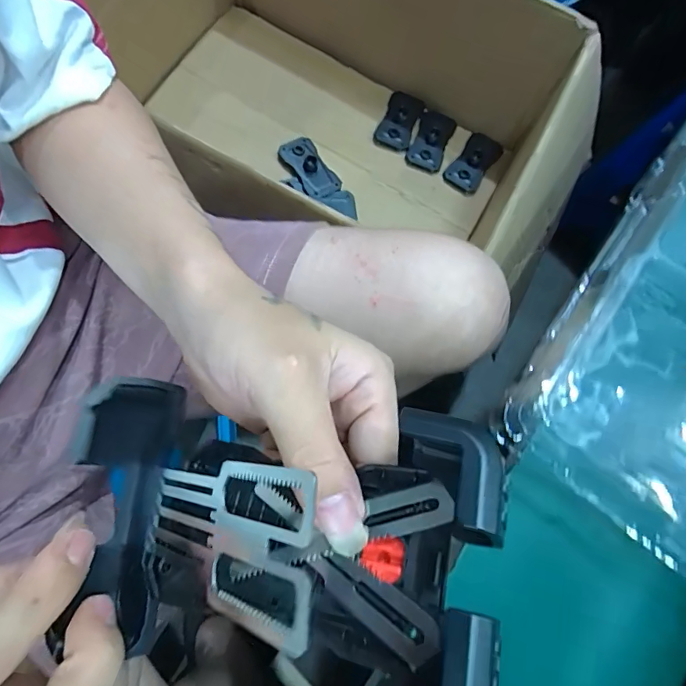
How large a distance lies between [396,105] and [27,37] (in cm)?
64.9

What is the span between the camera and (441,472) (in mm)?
159

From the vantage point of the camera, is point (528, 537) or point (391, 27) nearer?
point (528, 537)

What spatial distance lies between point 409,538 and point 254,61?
0.847 m

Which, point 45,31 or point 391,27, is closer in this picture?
point 45,31

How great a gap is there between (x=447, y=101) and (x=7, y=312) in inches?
29.79

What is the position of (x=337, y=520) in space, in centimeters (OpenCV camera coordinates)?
(-0.2, 5.9, 15.4)

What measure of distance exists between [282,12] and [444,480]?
915 mm

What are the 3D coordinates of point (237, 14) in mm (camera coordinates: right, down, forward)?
(-184, -574, 806)

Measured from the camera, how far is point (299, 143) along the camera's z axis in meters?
0.742

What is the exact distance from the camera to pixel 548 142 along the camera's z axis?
517mm

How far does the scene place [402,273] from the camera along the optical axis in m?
0.300

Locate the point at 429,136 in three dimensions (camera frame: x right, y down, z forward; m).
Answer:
(0.142, -0.341, 0.760)

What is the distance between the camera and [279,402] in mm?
155

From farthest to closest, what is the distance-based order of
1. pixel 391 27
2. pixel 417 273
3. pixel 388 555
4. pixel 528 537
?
1. pixel 391 27
2. pixel 417 273
3. pixel 528 537
4. pixel 388 555

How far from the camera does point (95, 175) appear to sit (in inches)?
9.94

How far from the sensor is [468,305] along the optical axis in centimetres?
29.9

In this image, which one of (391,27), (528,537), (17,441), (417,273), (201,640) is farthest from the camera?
(391,27)

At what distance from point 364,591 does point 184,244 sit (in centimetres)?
15.5

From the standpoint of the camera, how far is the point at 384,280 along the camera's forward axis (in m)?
0.300

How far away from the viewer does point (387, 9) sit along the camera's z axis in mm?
699

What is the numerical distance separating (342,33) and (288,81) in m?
0.128

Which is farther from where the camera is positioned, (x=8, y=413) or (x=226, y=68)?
(x=226, y=68)
